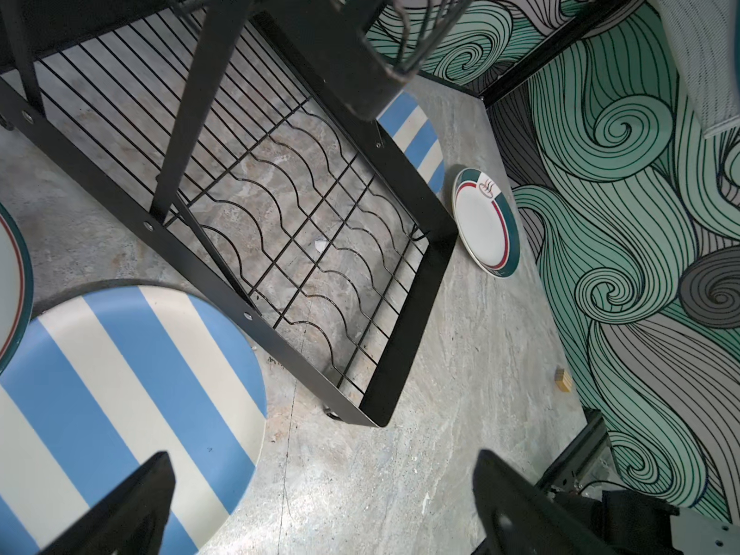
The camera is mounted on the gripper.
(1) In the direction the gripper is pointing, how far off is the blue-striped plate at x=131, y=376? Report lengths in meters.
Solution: 0.129 meters
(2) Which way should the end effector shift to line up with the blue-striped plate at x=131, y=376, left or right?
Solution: left
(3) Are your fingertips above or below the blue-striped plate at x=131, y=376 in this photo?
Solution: below
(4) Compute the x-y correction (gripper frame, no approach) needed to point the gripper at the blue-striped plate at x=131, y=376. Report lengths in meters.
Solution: left: 0.149 meters, then down: 0.082 meters
